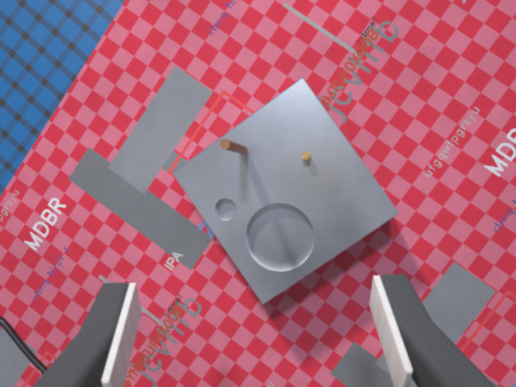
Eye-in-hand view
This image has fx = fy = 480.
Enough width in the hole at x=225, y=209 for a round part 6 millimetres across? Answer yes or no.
Yes
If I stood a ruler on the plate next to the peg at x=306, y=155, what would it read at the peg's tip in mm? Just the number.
8
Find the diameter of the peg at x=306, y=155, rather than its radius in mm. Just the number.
4
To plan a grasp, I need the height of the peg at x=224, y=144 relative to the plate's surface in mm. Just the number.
52
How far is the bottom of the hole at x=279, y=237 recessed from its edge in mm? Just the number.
7
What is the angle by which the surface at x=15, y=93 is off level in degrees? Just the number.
0
